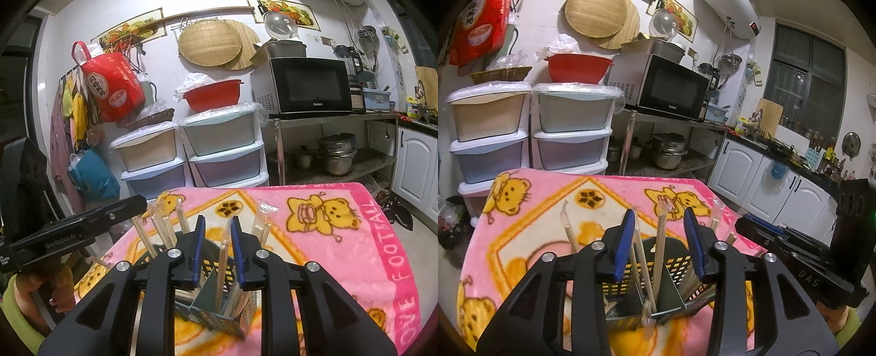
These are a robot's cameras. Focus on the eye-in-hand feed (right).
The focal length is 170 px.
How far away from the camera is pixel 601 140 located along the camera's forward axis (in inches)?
27.83

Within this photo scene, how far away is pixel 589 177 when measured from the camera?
1.810ft

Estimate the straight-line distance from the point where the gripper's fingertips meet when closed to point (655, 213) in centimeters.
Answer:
35.0

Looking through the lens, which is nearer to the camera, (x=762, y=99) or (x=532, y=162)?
(x=532, y=162)

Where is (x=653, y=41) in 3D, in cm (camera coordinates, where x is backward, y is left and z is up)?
(-60.2, 1.6, 61.5)

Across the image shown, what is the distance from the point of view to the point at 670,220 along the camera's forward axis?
1.515 feet

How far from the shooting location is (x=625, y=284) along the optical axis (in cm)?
21.4

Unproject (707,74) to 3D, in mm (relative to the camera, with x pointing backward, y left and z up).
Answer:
(-1007, -360, 708)

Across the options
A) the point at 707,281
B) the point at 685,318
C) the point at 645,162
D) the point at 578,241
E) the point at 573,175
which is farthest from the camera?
the point at 645,162

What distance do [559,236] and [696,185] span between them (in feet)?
1.826

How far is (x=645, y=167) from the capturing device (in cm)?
105.8

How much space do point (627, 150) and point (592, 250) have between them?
0.687 m

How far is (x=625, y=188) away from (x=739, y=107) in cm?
191.7

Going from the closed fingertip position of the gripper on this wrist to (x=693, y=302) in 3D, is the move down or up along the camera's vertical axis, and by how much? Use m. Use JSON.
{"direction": "down", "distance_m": 0.124}

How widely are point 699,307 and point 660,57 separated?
84.7cm

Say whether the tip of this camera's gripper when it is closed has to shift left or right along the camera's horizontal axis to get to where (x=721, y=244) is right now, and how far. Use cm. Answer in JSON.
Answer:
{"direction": "right", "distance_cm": 3.4}

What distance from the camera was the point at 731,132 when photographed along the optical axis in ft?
4.947

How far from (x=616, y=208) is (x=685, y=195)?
0.882 feet

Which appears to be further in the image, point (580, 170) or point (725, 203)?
point (725, 203)

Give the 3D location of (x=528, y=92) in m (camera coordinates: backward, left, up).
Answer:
(-0.386, 0.423, 0.270)

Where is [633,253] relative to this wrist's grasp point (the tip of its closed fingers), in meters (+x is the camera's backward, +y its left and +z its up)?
(-0.036, 0.025, -0.051)

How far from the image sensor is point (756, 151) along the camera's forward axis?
137.5 centimetres

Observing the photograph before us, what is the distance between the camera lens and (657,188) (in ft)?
1.987

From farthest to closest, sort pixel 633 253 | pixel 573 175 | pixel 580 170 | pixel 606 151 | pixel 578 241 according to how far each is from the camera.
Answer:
pixel 606 151
pixel 580 170
pixel 573 175
pixel 578 241
pixel 633 253

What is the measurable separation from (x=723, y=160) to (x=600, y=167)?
129.6 centimetres

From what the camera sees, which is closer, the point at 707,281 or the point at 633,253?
the point at 707,281

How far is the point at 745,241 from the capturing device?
17.14 inches
